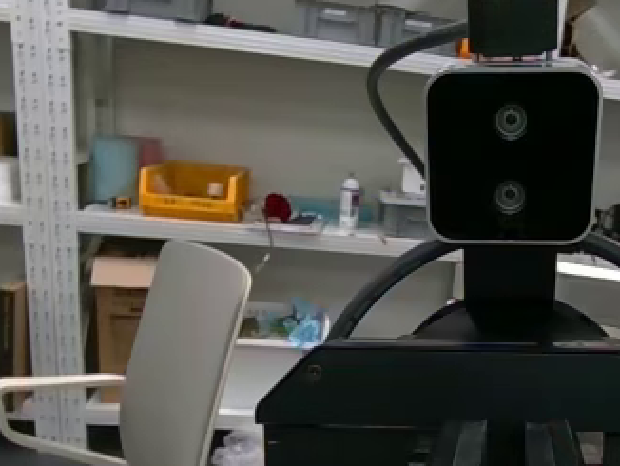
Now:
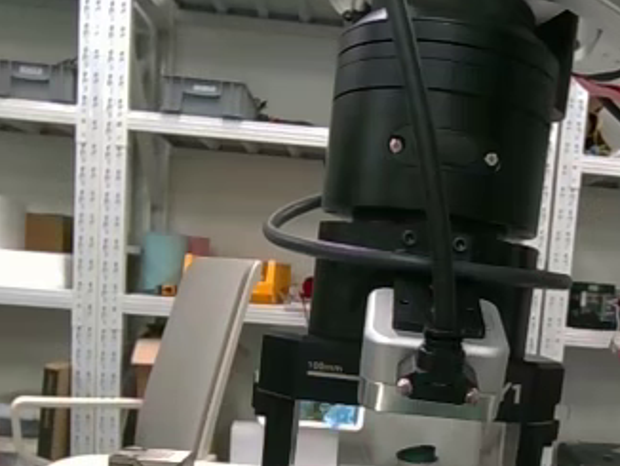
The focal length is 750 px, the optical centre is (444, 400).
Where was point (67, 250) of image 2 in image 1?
[10, 154]
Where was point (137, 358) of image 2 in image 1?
[96, 279]
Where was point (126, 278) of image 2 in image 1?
[78, 193]
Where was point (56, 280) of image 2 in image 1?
[2, 192]
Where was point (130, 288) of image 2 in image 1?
[82, 201]
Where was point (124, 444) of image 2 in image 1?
[86, 362]
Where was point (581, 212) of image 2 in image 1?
hidden
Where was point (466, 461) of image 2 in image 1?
hidden
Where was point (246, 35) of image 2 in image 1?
out of view
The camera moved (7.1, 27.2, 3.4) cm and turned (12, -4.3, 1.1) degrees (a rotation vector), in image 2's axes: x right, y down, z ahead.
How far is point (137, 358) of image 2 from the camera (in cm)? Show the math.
Same point in image 1: (96, 279)
Lens distortion: small
Corrected for the turn = (96, 279) rotated by (-12, 4.3, -1.1) degrees = (165, 444)
Shift in y = 444 − 358 = 86 px
Pixels from centre = 444 − 400 = 44 px
Depth = (focal length × move down − pixels from centre × move ahead) / shift = (750 × 27.2 − 44 × 3.4) / 86 = (20400 − 149.6) / 86 = 20250.4 / 86 = 235.5 cm
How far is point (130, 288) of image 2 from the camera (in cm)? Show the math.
Same point in image 1: (82, 201)
Lens distortion: small
Corrected for the turn = (82, 201) rotated by (-12, 4.3, -1.1) degrees = (157, 372)
Shift in y = 372 − 288 = 84 px
Pixels from centre = 372 − 400 = -28 px
Depth = (focal length × move down − pixels from centre × move ahead) / shift = (750 × 27.2 − (-28) × 3.4) / 84 = (20400 − (-95.2)) / 84 = 20495.2 / 84 = 244.0 cm
